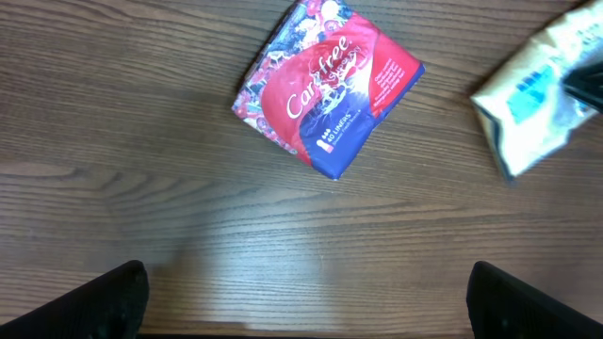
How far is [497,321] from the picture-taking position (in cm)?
7.7

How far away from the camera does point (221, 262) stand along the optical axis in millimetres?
357

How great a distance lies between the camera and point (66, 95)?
0.937 ft

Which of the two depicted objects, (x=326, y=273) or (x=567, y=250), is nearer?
(x=326, y=273)

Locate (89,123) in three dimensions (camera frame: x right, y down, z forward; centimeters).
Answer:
(-20.8, -4.5, 29.5)

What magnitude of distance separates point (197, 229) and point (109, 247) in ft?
0.319

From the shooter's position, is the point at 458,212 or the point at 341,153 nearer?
the point at 341,153

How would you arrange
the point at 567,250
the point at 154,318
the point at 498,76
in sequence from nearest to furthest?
the point at 498,76 < the point at 154,318 < the point at 567,250

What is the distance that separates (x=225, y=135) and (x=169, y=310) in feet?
0.745

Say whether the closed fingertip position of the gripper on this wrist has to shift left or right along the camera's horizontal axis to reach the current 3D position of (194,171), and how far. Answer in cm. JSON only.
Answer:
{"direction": "left", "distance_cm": 11.3}

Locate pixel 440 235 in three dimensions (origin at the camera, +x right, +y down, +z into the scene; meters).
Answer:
(0.174, 0.083, 0.386)

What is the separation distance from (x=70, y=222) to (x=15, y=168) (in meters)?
0.072

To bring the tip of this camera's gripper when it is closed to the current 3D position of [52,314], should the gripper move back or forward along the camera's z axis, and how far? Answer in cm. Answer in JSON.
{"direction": "back", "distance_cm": 3.0}

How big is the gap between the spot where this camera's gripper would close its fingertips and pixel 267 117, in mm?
189

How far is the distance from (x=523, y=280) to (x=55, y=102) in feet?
1.978

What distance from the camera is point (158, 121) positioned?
0.303 metres

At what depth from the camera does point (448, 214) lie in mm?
378

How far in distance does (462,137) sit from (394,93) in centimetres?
14.1

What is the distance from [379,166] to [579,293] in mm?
385

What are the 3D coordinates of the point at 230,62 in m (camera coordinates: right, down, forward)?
(-0.070, -0.105, 0.296)

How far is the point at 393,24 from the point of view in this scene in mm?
304

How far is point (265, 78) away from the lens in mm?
257

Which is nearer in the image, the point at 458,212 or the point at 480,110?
the point at 480,110

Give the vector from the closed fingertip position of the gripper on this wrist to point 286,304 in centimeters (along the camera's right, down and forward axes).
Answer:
(-1.9, 13.6, 29.1)

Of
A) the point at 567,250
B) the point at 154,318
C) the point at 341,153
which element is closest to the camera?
the point at 341,153

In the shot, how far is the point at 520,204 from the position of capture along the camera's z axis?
38.7 centimetres

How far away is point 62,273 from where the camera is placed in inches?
13.24
